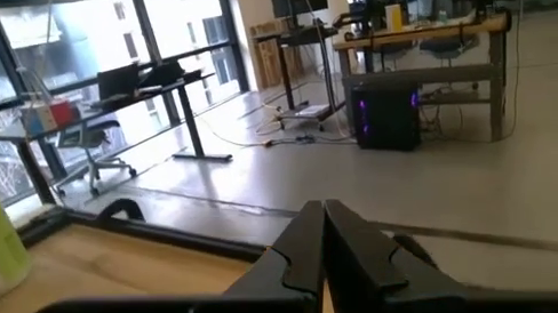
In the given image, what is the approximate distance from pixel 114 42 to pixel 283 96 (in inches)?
83.22

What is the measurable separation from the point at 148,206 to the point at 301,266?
297.8cm

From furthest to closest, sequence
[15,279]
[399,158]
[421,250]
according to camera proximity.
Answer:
[399,158]
[15,279]
[421,250]

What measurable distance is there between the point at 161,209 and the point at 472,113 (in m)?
2.654

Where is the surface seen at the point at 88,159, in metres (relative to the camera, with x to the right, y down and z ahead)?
(-1.738, 0.025, 3.423)

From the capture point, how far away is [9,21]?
3297 mm

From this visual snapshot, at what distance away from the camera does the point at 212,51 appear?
17.567ft

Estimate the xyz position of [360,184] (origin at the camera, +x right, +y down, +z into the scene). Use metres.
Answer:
(0.563, 0.191, 2.522)

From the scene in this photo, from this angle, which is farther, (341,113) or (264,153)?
(341,113)

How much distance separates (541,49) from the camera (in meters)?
4.640

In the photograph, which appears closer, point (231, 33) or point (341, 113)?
point (341, 113)

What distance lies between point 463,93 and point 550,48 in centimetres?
270.0

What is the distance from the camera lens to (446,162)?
2567 millimetres

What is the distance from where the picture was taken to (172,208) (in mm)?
2749

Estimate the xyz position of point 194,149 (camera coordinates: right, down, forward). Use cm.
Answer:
(-80.6, -7.3, 359.4)

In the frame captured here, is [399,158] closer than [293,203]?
No

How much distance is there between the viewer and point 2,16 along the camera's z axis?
3.250 meters

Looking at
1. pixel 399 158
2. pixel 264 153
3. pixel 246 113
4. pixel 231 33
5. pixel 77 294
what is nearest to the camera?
pixel 77 294

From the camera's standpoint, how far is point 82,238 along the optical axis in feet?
2.297

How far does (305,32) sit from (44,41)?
2486 mm

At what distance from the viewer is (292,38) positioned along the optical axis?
3.587m

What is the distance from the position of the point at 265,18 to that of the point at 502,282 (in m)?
4.940

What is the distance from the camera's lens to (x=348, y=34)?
3185 mm
